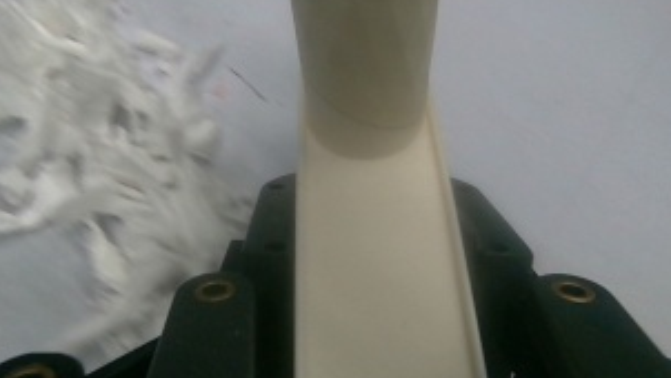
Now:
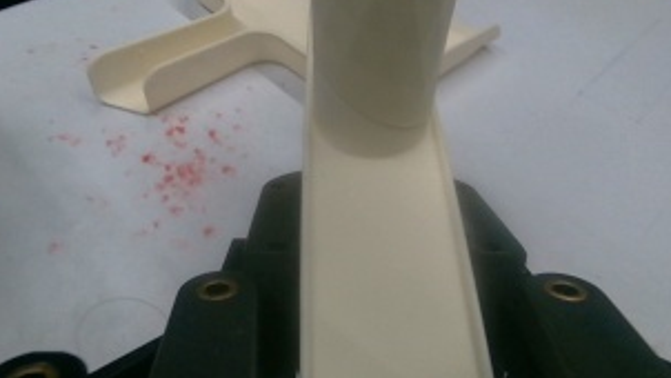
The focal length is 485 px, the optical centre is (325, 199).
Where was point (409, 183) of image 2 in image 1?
moved
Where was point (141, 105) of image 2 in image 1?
out of view
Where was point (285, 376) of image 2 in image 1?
on the gripper
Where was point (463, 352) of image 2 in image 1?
moved
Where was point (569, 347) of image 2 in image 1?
on the gripper
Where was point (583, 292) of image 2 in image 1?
on the gripper
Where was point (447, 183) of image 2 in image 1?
moved
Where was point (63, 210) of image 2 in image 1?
out of view
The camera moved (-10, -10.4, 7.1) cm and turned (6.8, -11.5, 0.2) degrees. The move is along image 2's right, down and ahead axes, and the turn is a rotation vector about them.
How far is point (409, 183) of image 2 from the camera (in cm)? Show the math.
Match in image 1: it moved, so can't triangulate
Depth: about 9.0 cm
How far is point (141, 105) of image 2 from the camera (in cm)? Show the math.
Match in image 1: out of view, so can't triangulate
Depth: about 23.0 cm
